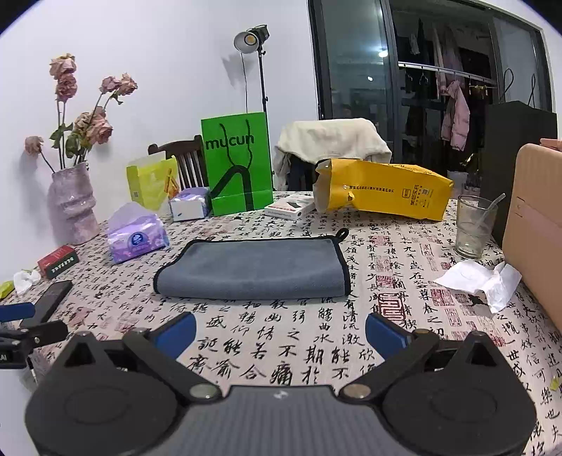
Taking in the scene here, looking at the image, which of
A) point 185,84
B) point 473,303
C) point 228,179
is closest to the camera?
point 473,303

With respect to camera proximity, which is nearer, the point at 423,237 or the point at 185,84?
the point at 423,237

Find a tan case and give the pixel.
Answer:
(534, 225)

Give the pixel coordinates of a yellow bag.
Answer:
[383,189]

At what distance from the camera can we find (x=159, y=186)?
0.73 metres

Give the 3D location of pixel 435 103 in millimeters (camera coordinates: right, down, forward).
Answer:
(1910, -1864, 2468)

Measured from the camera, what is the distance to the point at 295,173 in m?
1.53

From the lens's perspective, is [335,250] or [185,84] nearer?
[335,250]

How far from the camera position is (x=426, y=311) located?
0.31 metres

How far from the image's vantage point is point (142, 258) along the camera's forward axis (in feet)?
1.68

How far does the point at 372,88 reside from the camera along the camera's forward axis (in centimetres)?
177.3

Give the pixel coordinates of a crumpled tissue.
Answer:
(484, 281)

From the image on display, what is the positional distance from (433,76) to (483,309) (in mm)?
3329

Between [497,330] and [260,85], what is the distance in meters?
2.00

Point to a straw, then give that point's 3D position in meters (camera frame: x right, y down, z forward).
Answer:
(495,202), at (0.402, -0.094, 0.365)

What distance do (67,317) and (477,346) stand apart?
528 mm

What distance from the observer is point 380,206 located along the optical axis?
54.7 centimetres

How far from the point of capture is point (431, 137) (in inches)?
107.48

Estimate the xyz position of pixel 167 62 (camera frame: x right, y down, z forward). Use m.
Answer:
(-0.597, -0.977, 0.980)

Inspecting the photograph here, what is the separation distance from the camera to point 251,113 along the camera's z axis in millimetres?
610

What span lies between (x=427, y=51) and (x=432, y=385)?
3652 mm
